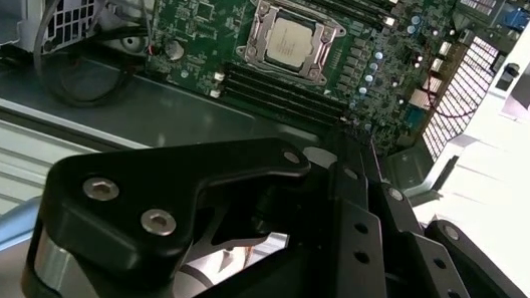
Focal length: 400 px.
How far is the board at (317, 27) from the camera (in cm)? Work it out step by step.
Real size ≈ 29.6 cm
Opposite edges: (156, 5), (441, 45)
Apparent size = sqrt((441 - 156)^2 + (45 - 5)^2) = 288 px
Depth = focal length * real size / apparent size = 400 * 29.6 / 288 = 41.1 cm
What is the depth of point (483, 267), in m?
0.109
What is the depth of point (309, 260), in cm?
9.0
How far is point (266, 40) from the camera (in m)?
0.412
